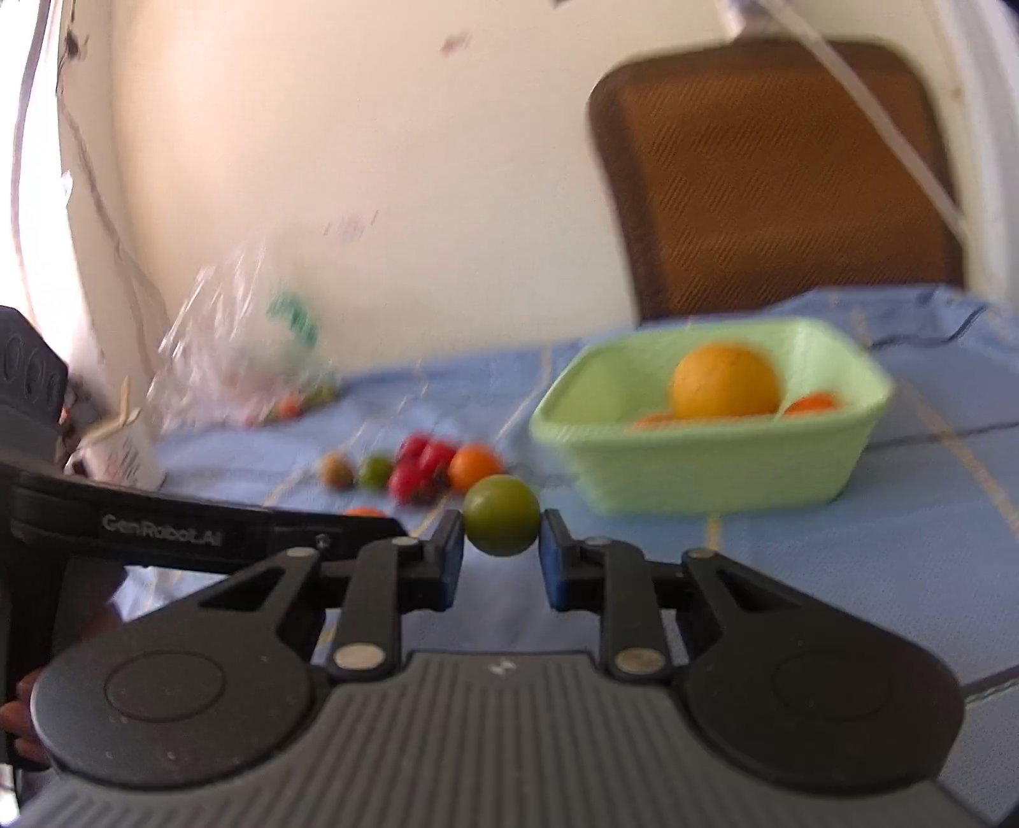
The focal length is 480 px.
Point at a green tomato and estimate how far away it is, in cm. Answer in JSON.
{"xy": [500, 507], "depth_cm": 13.9}
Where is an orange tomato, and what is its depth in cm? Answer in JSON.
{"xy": [476, 461], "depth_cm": 28.0}
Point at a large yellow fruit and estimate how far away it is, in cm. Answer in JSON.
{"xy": [723, 378], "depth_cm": 21.9}
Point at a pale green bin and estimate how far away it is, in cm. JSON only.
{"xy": [744, 463], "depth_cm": 17.6}
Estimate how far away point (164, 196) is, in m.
0.65
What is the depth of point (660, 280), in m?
0.43
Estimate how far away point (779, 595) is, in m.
0.07
